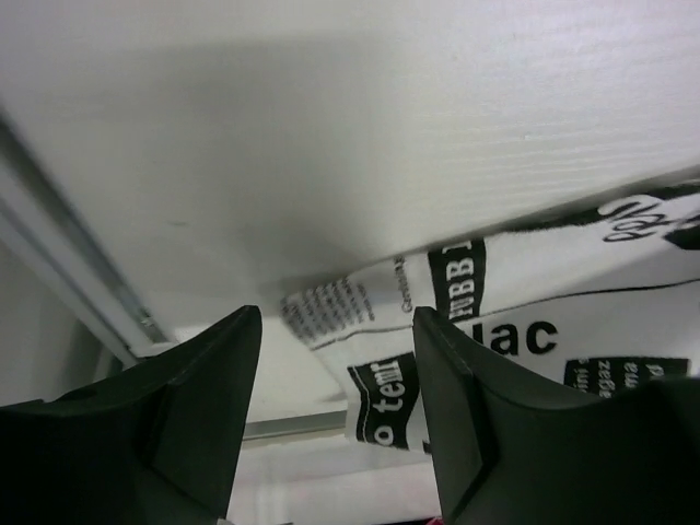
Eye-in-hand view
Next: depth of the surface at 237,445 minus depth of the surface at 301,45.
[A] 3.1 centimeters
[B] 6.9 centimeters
[A]
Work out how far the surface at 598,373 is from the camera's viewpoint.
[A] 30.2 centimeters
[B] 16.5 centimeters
[B]
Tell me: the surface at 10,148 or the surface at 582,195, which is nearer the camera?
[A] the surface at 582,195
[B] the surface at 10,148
[B]
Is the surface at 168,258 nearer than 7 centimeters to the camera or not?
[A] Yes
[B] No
[B]
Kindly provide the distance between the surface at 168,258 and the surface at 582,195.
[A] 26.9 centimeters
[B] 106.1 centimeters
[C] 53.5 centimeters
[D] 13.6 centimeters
[D]
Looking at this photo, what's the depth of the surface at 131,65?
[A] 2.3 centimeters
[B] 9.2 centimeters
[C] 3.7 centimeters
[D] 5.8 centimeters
[B]
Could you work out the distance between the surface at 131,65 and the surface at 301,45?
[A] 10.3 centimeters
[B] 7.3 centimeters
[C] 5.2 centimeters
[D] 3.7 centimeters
[D]
